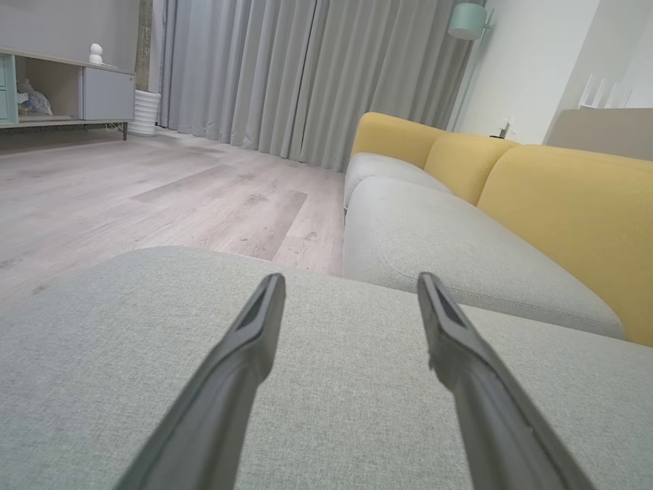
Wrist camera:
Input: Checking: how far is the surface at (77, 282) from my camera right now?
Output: 340 mm
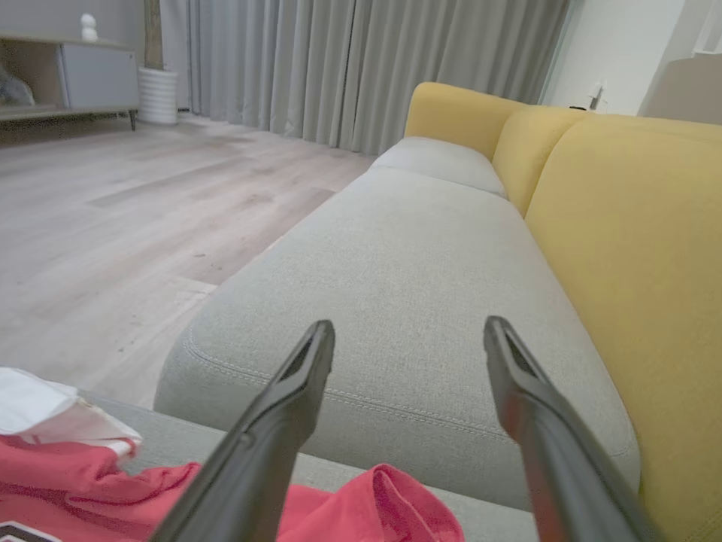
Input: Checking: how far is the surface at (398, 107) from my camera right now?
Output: 3196 mm
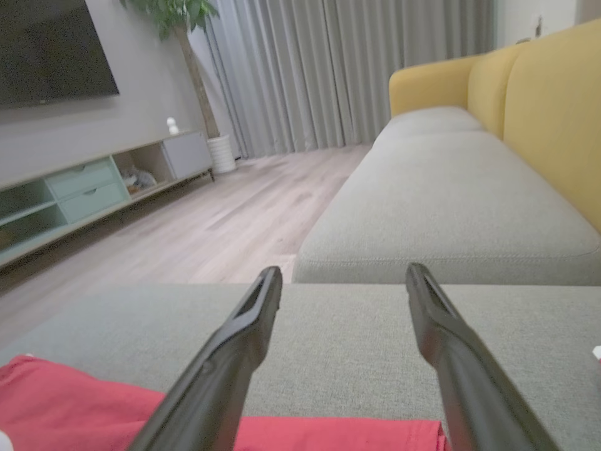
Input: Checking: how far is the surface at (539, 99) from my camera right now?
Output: 812 mm
